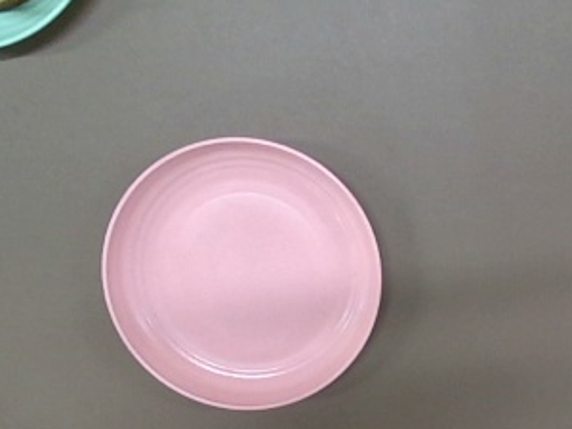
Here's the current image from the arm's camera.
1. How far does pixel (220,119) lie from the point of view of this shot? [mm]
Roughly 544 millimetres.
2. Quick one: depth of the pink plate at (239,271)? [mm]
Somewhere near 552 millimetres.
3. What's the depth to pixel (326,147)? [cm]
Maybe 53.7 centimetres.
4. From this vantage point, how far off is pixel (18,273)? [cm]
Its depth is about 57.6 centimetres.
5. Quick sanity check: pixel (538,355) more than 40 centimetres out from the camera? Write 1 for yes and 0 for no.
1
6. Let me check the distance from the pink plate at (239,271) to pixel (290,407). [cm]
Somewhere around 11.3 centimetres.
